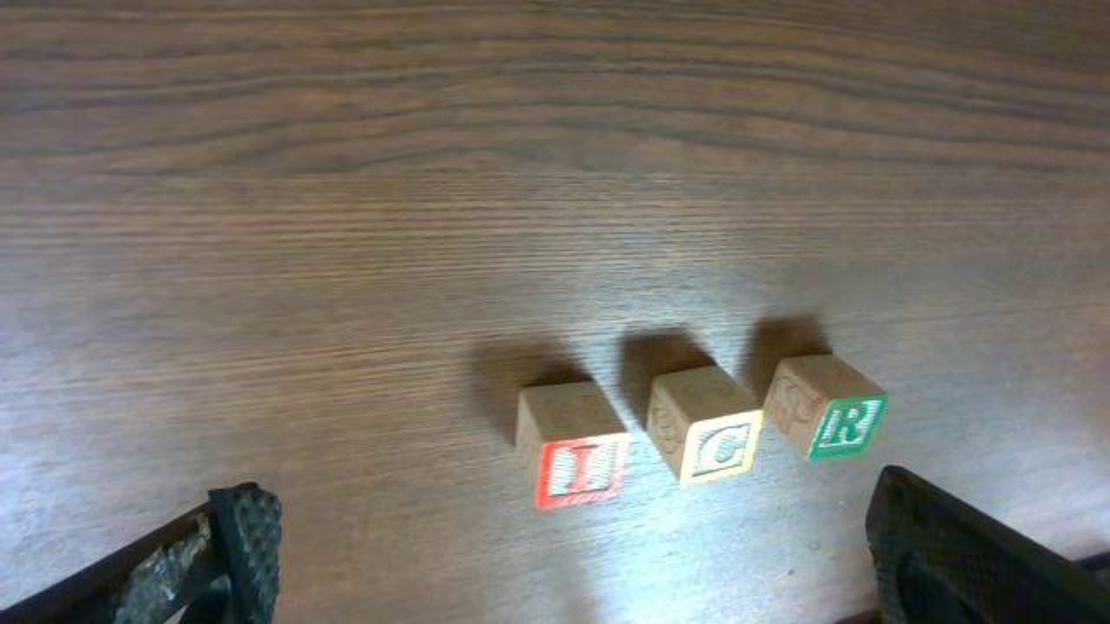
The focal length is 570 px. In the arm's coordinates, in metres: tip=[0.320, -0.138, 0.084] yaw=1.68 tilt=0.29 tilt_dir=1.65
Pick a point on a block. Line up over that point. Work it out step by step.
Block: at (703, 409)
Spot straight below the gripper: (465, 288)
Error right in the image ≈ 0.078 m
Error up in the image ≈ -0.047 m
Image right, in the arm's axes = (cos(yaw), sin(yaw)) = (cos(1.68), sin(1.68)) = (-0.109, 0.994)
Image up, in the arm's axes = (-sin(yaw), cos(yaw)) = (-0.994, -0.109)
Move = error right × image right + error up × image up = 0.078 × (-0.109, 0.994) + (-0.047) × (-0.994, -0.109) = (0.038, 0.083) m
Target = tip + move = (0.320, -0.138) + (0.038, 0.083) = (0.358, -0.055) m
Length of the move = √(0.038² + 0.083²) = 0.091 m
Already lined up (within 0.02 m)? 0.091 ≥ 0.02, so no
